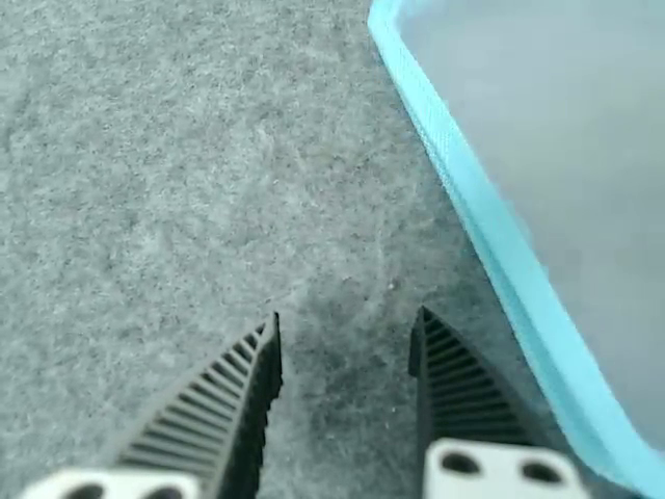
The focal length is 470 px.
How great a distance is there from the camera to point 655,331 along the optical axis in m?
0.14

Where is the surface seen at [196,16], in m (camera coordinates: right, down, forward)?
(-0.063, -0.110, 0.221)

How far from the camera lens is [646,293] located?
0.15 metres

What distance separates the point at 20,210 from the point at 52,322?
52 mm

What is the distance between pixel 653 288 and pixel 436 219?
0.230 feet

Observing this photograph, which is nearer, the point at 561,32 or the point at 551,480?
the point at 551,480

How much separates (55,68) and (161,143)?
0.246 feet

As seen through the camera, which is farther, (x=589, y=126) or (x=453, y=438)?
(x=589, y=126)

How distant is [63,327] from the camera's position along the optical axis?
168 mm

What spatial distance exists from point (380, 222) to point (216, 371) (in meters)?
0.08

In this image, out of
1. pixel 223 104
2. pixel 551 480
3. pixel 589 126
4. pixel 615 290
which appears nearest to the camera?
pixel 551 480

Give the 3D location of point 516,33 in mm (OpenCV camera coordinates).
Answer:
(76, -88, 192)

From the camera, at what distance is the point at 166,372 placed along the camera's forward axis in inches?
6.20

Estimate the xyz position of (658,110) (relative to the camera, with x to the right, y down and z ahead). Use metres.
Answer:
(0.119, -0.051, 0.171)

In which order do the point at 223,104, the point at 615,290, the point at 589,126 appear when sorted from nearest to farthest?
the point at 615,290 → the point at 589,126 → the point at 223,104

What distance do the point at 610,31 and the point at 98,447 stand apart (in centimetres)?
24.2

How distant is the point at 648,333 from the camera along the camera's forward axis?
0.14m

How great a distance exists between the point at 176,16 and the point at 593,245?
20.4 cm

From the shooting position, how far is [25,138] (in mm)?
203

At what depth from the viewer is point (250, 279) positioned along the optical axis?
0.17 m

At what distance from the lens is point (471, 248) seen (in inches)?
6.29

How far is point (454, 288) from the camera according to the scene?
15.5 cm
